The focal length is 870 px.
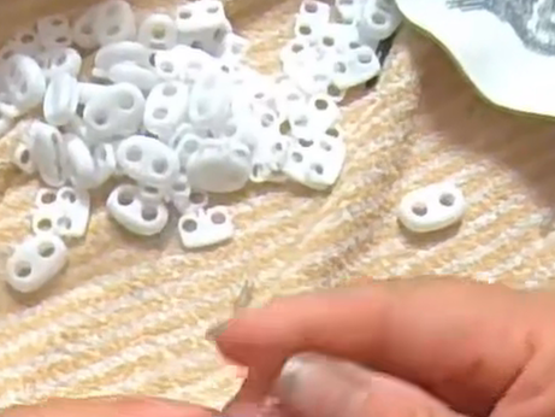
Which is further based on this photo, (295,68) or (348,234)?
(295,68)

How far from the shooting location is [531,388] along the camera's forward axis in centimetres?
17.9

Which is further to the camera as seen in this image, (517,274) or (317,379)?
(517,274)

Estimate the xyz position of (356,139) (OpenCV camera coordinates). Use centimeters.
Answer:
(2.8, -2.5, 31.1)

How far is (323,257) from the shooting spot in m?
0.291

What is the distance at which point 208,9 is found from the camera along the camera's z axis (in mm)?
321

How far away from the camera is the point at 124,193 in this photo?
11.82 inches

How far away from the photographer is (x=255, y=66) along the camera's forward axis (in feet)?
1.076

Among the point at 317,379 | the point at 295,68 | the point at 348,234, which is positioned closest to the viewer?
the point at 317,379

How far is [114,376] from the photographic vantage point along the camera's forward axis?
282mm

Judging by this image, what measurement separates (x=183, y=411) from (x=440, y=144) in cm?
17.0

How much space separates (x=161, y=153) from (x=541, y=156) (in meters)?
0.132

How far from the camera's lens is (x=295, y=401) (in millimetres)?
175

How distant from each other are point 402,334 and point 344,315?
13 mm

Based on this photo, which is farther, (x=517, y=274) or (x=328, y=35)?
(x=328, y=35)

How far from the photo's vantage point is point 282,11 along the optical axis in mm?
339

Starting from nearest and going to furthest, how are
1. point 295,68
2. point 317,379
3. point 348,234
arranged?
point 317,379
point 348,234
point 295,68

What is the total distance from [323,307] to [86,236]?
0.134 meters

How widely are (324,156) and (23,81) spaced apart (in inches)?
4.40

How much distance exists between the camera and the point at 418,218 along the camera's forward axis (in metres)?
0.301

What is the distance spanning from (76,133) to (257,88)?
67mm

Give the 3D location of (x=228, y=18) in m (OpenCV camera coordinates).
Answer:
(-0.019, -0.072, 0.327)

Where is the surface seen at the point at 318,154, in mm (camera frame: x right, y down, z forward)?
(14, -19, 310)
